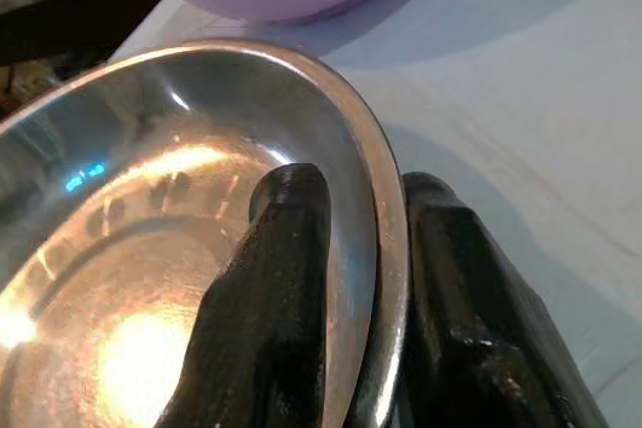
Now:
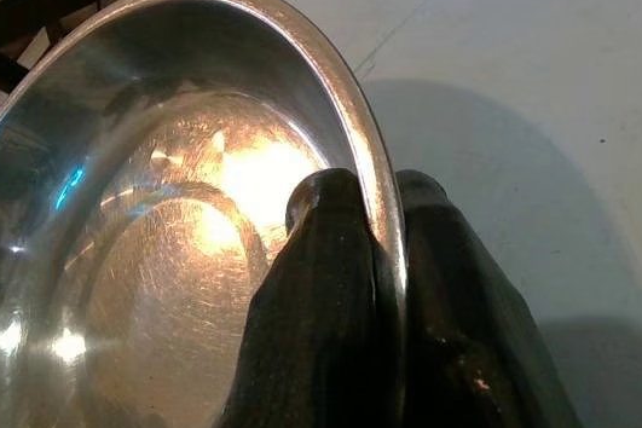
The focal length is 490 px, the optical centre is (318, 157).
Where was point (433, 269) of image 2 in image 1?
on the gripper
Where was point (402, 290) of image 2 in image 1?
on the gripper
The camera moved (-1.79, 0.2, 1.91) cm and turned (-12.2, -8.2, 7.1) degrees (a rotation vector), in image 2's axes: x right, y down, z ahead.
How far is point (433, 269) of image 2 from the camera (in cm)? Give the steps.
In image 1: it moves with the camera, so can't triangulate
Depth ≈ 6.3 cm
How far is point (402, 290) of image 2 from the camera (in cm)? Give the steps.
In image 1: it moves with the camera, so can't triangulate
Depth ≈ 6.7 cm
